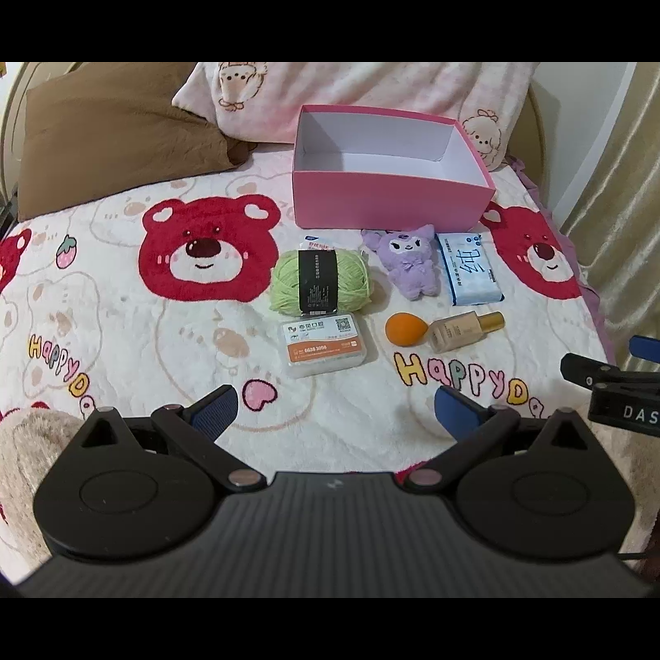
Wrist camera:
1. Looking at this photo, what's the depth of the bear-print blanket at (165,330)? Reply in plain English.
36 centimeters or so.
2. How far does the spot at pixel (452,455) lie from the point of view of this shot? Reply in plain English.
That's 7 centimeters.
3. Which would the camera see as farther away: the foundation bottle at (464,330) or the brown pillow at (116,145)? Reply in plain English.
The brown pillow, it's more distant.
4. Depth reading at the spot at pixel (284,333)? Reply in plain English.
It's 34 centimeters away.
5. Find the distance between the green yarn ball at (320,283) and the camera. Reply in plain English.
Somewhere near 34 centimeters.
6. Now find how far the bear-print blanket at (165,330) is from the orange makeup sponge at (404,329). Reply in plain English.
That's roughly 31 centimeters.
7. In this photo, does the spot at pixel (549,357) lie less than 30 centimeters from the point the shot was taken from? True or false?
False.
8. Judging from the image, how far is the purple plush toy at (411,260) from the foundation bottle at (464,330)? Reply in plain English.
12 centimeters
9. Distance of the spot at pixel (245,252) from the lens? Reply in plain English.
Estimated at 43 centimeters.
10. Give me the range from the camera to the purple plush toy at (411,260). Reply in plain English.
Roughly 40 centimeters from the viewpoint.
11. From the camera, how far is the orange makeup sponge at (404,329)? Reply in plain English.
That's 35 centimeters.
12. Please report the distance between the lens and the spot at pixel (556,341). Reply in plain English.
It's about 38 centimeters away.
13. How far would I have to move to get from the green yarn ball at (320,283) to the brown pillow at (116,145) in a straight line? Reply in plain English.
~52 centimeters
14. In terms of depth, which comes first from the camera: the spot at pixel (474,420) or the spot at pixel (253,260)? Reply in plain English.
I'd say the spot at pixel (474,420).
